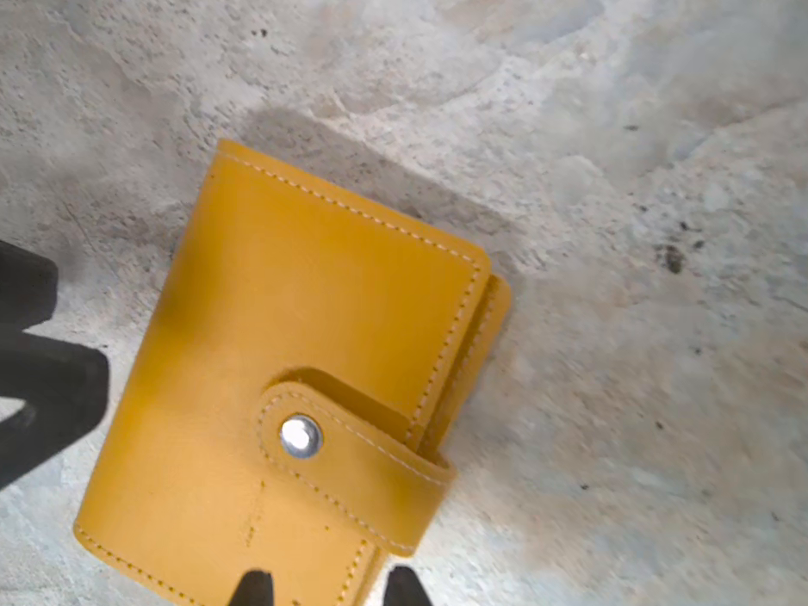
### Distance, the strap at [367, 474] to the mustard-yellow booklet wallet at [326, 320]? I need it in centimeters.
approximately 3.3cm

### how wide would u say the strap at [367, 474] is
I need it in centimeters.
approximately 2.0cm

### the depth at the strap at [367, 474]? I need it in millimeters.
approximately 131mm

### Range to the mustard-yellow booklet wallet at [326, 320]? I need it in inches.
approximately 5.3in

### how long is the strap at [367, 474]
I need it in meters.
approximately 0.045m

